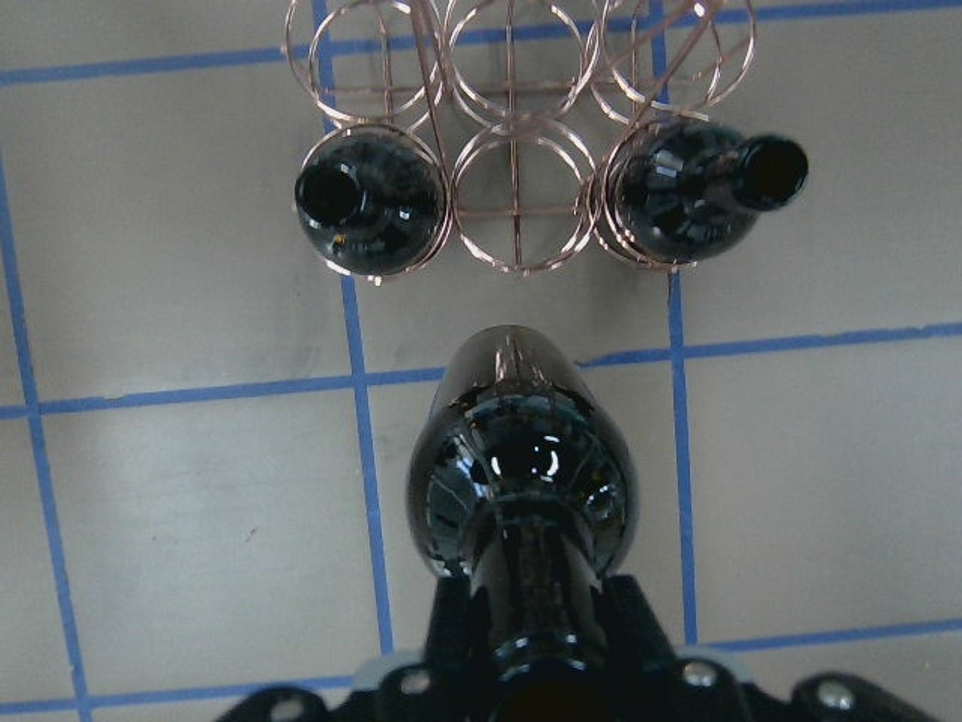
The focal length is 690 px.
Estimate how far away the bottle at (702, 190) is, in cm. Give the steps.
True span ~ 6.6 cm
Edges: (694, 261), (711, 123)
Span in pixels = sqrt((711 - 694)**2 + (261 - 123)**2) = 139 px
Depth = focal length * true span / span in pixels = 690 * 6.6 / 139 = 32.8 cm
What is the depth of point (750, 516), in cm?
53.3
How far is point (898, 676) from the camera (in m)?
0.552
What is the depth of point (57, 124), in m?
0.490
